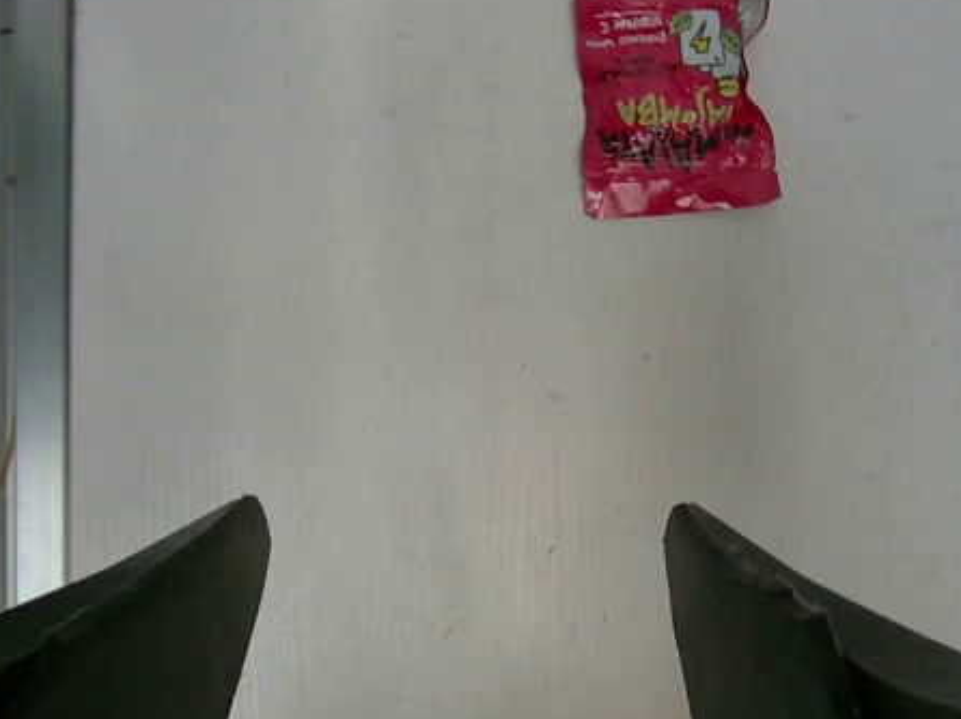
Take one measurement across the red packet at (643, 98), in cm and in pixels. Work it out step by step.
True size ~ 7.2 cm
Edges: (585, 102), (746, 93)
Size in pixels = sqrt((746 - 585)**2 + (102 - 93)**2) = 161 px
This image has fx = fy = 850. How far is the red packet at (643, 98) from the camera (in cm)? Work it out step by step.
Distance from the camera = focal length * true size / size in pixels = 850 * 7.2 / 161 = 38.0 cm
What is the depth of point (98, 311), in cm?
35.2
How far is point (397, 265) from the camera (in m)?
0.366
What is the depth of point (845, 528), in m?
0.381
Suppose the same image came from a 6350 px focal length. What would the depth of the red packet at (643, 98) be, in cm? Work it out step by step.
Distance from the camera = focal length * true size / size in pixels = 6350 * 7.2 / 161 = 284.0 cm
